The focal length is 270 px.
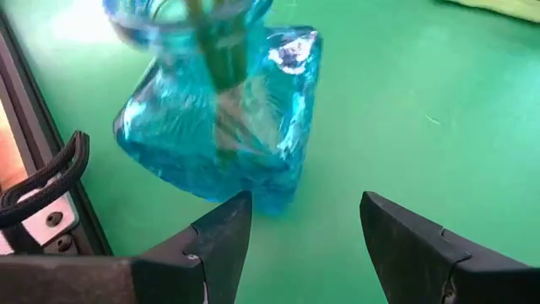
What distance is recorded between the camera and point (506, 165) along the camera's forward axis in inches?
6.79

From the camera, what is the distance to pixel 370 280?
0.081m

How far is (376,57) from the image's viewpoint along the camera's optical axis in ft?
0.707

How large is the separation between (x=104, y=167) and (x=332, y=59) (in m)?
0.199

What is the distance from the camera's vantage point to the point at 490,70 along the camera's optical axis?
19.8cm

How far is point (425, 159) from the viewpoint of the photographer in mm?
181

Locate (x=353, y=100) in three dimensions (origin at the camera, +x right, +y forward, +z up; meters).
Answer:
(0.061, 0.204, 0.041)

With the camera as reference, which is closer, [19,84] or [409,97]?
[409,97]

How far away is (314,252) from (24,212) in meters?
0.160

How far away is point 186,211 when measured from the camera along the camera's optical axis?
0.618ft

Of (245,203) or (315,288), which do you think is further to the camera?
(315,288)

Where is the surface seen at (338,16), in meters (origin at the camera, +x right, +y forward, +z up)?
(0.058, 0.236, 0.120)

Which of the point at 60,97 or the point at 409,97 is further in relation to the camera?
the point at 60,97

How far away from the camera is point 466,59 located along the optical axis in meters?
0.205

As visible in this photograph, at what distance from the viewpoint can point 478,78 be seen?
7.77 inches

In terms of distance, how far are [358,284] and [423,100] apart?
135 millimetres

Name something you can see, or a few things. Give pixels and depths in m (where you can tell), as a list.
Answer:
- green stem [221,58]
- blue glass vase [218,127]
- black frame rail [35,127]: 0.211 m
